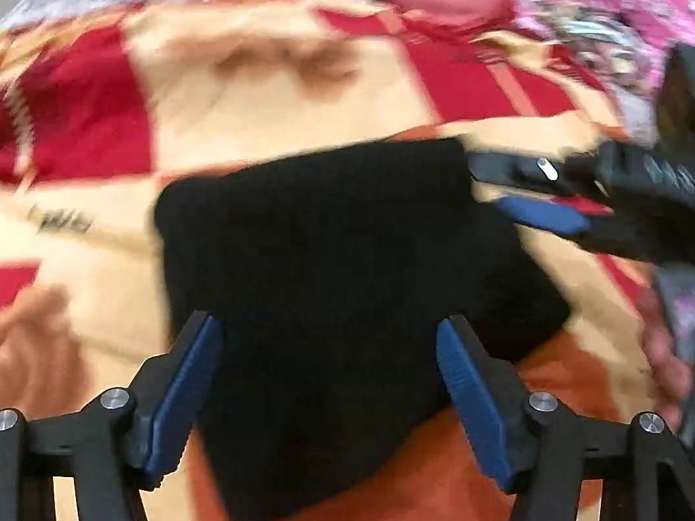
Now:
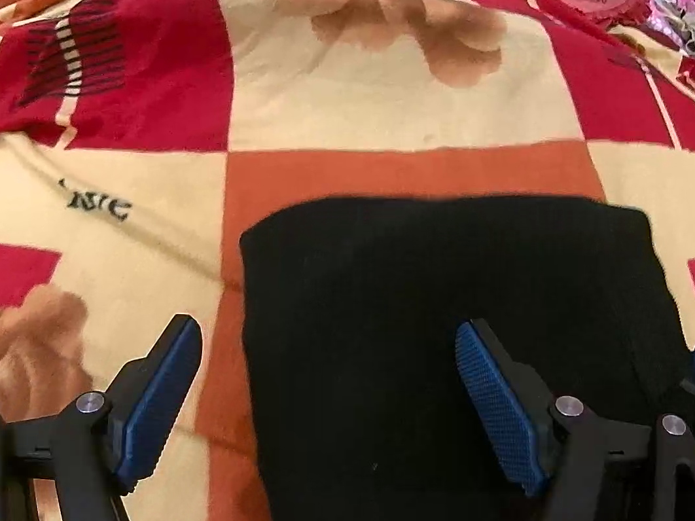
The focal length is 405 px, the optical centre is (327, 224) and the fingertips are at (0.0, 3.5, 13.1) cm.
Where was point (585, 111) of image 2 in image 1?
[438, 104]
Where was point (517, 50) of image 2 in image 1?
[373, 67]
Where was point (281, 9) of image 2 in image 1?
[185, 62]
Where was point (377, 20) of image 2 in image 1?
[260, 61]
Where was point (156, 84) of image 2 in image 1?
[95, 130]
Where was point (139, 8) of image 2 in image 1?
[73, 74]
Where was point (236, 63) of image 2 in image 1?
[156, 107]
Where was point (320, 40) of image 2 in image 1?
[218, 83]
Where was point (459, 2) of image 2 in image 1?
[320, 39]
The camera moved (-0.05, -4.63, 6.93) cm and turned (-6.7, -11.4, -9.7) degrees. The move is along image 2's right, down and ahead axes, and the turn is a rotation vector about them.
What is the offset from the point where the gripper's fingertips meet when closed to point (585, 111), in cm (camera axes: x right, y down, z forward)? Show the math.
Same point in image 1: (438, 104)
Lens distortion: too large to triangulate
Estimated depth: about 25.4 cm
Right of the camera: about 19.7 cm
Down from the camera: about -8.6 cm
From the fingertips = (right, down, depth) - fingertips = (19.7, -8.6, 25.4) - (0.0, 3.5, 13.1) = (19.7, -12.1, 12.3) cm
Between the fingers? no
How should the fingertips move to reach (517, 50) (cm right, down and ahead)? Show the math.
Same point in image 1: (373, 67)
Lens distortion: too large to triangulate
Estimated depth: about 25.9 cm
Right of the camera: about 14.3 cm
Down from the camera: about -13.1 cm
From the fingertips = (right, down, depth) - fingertips = (14.3, -13.1, 25.9) - (0.0, 3.5, 13.1) = (14.3, -16.6, 12.8) cm
Between the fingers? no
